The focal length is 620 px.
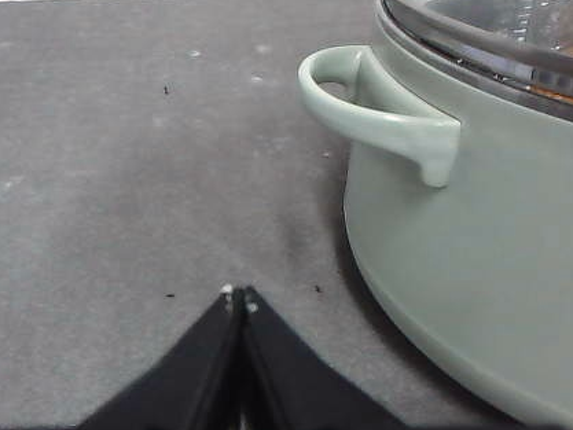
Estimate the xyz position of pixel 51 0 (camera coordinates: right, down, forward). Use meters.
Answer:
(-0.276, -0.252, 0.706)

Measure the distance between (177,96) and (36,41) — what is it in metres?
0.204

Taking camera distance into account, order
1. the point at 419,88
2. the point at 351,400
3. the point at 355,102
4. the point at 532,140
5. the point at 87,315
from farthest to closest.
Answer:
1. the point at 87,315
2. the point at 355,102
3. the point at 419,88
4. the point at 532,140
5. the point at 351,400

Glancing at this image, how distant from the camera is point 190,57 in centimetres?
56.2

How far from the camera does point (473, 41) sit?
0.623 feet

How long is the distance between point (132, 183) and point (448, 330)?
0.742 ft

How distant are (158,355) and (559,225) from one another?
0.172m

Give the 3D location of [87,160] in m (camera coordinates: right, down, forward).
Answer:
(-0.134, -0.037, 0.410)

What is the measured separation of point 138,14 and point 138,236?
15.72 inches

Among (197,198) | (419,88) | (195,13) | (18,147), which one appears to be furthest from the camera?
(195,13)

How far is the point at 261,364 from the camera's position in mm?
97

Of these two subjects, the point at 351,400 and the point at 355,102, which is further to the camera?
the point at 355,102

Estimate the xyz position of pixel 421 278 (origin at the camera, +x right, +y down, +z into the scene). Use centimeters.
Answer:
(5.0, 2.3, 24.0)

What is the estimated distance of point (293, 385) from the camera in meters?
0.090

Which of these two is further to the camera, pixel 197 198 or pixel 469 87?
pixel 197 198

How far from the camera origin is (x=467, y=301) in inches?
8.85

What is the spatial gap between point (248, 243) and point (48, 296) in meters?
0.106

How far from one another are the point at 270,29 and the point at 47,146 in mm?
283

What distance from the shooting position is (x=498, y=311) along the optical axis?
0.218 m

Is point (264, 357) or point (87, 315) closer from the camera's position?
point (264, 357)

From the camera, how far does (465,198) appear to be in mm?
209

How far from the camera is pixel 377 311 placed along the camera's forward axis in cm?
30.3

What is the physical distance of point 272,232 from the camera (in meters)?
0.350
